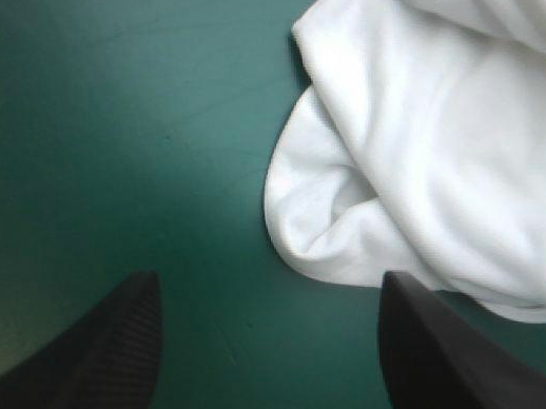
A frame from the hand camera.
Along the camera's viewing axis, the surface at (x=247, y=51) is twenty-two centimetres out.
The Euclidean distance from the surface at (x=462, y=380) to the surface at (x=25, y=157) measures nineteen centimetres.
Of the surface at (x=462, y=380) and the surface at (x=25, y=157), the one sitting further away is the surface at (x=25, y=157).
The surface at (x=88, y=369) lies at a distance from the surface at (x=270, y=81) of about seventeen centimetres.
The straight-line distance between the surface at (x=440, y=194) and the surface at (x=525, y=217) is three centimetres.
